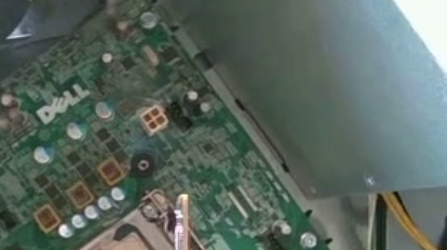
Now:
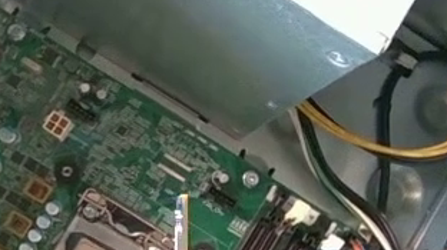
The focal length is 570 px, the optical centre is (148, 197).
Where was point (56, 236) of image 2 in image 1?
[109, 220]
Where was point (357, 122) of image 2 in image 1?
[428, 227]
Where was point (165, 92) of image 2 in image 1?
[261, 128]
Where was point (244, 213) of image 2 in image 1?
out of view
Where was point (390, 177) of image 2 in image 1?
out of view
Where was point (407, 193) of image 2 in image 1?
out of view
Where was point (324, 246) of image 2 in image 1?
out of view
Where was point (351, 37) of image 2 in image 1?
out of view
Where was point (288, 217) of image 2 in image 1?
out of view
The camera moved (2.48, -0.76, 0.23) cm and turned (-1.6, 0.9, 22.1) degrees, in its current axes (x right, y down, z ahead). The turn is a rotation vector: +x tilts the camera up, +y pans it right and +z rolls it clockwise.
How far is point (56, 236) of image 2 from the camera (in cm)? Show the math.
In image 1: (109, 220)
Lens distortion: small
Corrected for the turn = (109, 220) rotated by (1.6, -0.9, -22.1) degrees = (109, 219)
Parallax in x = 109 - 56 = 53 px
Pixels from centre = 109 - 148 = -39 px
Depth = (focal length * move right - pixels from centre * move ahead) / parallax = (570 * 2.48 - (-39) * 0.23) / 53 = (1413.6 - (-8.97)) / 53 = 1422.57 / 53 = 26.8 cm
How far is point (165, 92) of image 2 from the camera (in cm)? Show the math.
In image 1: (261, 128)
Lens distortion: small
Corrected for the turn = (261, 128) rotated by (1.6, -0.9, -22.1) degrees = (215, 76)
Parallax in x = 215 - 165 = 50 px
Pixels from centre = 215 - 148 = 67 px
Depth = (focal length * move right - pixels from centre * move ahead) / parallax = (570 * 2.48 - 67 * 0.23) / 50 = (1413.6 - 15.41) / 50 = 1398.19 / 50 = 28.0 cm
